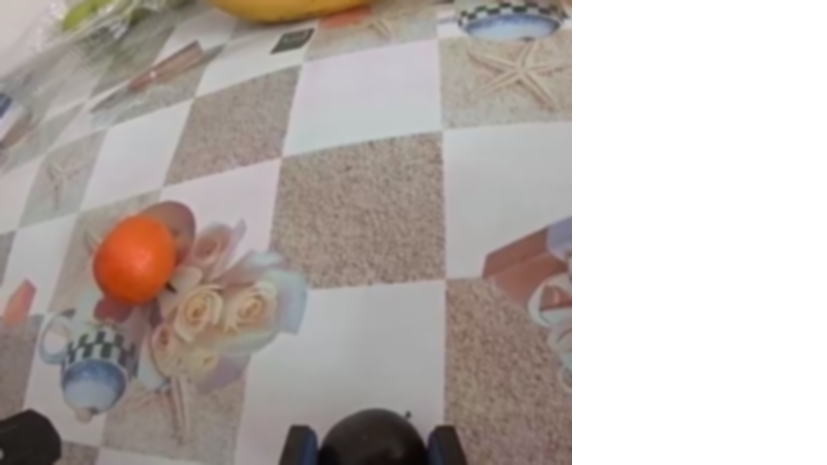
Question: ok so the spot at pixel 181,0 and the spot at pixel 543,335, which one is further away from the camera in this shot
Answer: The spot at pixel 181,0

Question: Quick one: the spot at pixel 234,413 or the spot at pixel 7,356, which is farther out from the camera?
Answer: The spot at pixel 7,356

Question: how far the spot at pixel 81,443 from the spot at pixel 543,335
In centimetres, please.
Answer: 18.1 cm

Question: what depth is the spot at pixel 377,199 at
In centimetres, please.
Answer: 17.5 cm

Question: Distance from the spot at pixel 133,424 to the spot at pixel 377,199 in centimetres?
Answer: 12.5 cm

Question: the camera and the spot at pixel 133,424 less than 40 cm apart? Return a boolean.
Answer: True

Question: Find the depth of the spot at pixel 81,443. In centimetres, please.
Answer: 18.1 cm

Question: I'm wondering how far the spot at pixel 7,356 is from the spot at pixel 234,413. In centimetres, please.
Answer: 16.2 cm

